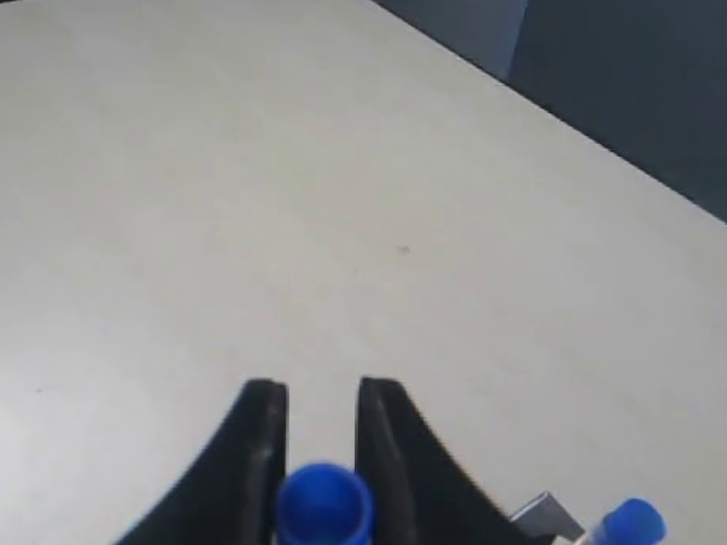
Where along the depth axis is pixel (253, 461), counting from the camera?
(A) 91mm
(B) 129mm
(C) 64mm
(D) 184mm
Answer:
A
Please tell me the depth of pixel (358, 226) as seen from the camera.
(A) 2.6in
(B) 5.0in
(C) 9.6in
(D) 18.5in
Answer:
D
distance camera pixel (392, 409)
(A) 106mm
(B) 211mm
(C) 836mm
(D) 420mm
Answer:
A
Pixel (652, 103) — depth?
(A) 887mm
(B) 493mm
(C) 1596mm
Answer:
A
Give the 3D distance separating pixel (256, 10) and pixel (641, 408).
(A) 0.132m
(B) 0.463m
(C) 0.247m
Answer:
B
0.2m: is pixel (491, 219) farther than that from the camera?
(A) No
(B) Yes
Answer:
B
